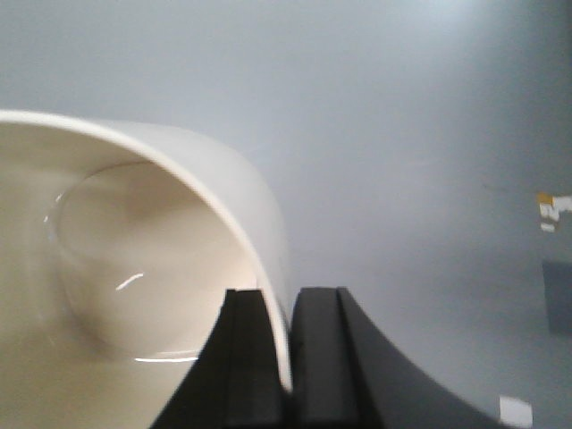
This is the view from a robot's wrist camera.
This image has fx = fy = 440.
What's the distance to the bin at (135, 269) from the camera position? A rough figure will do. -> 7 inches
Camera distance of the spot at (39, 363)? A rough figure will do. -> 6 inches
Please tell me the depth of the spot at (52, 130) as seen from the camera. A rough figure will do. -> 5 inches
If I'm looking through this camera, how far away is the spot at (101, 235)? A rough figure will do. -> 7 inches
